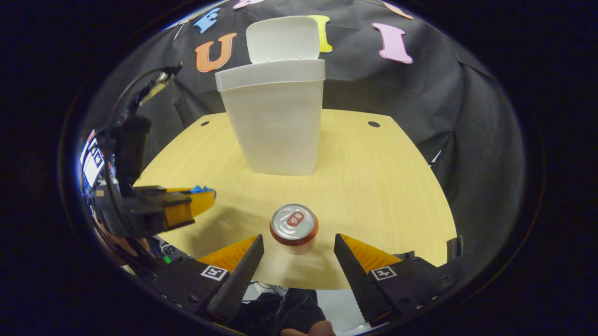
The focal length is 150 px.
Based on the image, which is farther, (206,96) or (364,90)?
(206,96)

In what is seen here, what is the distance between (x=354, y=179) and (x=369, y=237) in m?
0.163

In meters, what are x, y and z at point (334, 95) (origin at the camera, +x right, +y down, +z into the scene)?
(0.163, -0.418, 0.609)

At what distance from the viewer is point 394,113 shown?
59.4 centimetres

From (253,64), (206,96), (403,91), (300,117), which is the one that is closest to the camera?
(253,64)

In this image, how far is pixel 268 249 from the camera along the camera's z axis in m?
0.236

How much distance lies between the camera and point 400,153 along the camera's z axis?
409 mm

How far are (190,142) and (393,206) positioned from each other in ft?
2.574

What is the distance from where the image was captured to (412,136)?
615mm

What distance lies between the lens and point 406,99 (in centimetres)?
49.3

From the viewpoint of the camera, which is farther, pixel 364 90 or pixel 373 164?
pixel 364 90

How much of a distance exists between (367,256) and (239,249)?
0.350 ft

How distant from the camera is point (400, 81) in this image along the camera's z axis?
1.419ft

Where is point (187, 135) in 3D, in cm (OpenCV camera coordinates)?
(-58.4, -22.0, 58.1)

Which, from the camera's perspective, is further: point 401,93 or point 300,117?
point 401,93

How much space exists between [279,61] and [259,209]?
0.318 m

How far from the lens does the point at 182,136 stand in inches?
23.07

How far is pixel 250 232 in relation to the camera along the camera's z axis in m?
0.262

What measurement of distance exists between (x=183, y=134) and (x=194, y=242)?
0.693 m

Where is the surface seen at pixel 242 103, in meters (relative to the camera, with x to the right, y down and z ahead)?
(-0.103, -0.141, 0.226)

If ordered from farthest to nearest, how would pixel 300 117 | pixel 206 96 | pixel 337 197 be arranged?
pixel 206 96
pixel 337 197
pixel 300 117

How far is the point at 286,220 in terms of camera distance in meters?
0.167

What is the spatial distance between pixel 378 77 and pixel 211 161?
788mm
